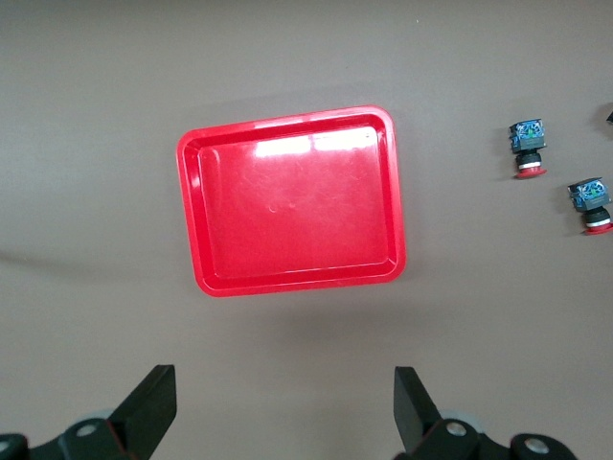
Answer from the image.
- How far in front of the end effector tip, along its axis, is the red tray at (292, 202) (cm)?
- 43.5 cm forward.
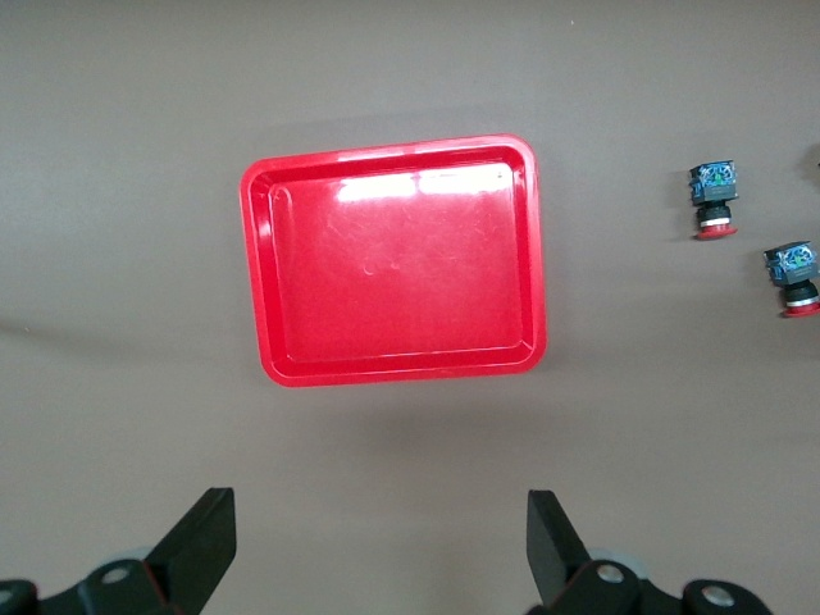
- How far in front of the end effector tip, along its axis, is the red tray at (397, 372) (cm)?
- 41.4 cm forward.
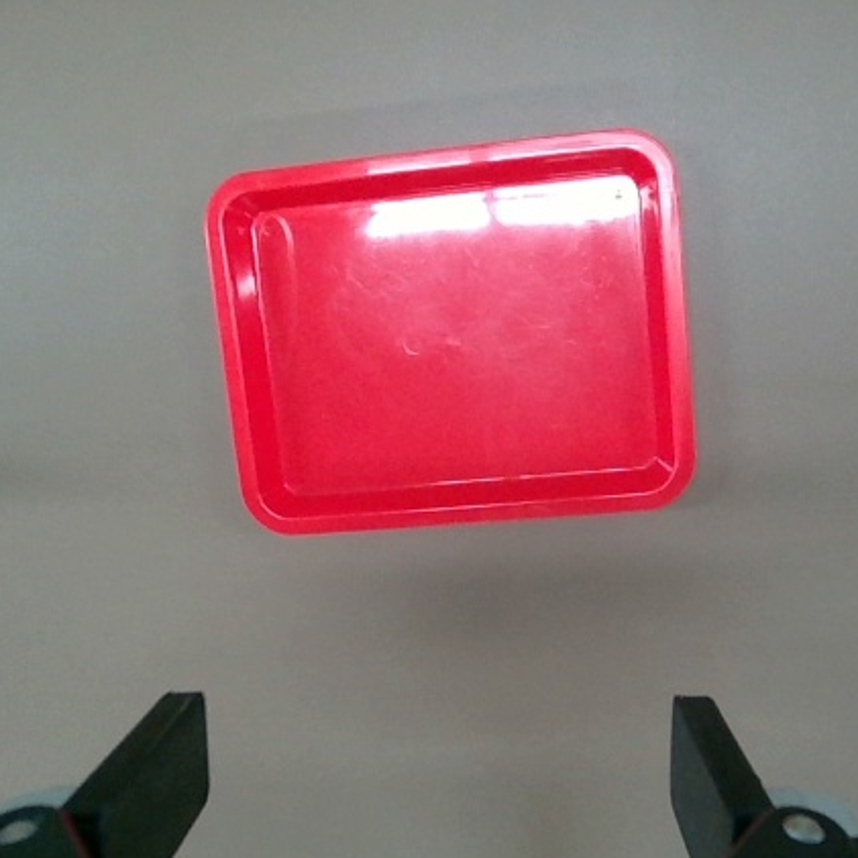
- How far in front of the end effector tip, along its axis, is the red tray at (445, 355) (cm)?
- 43.3 cm forward.
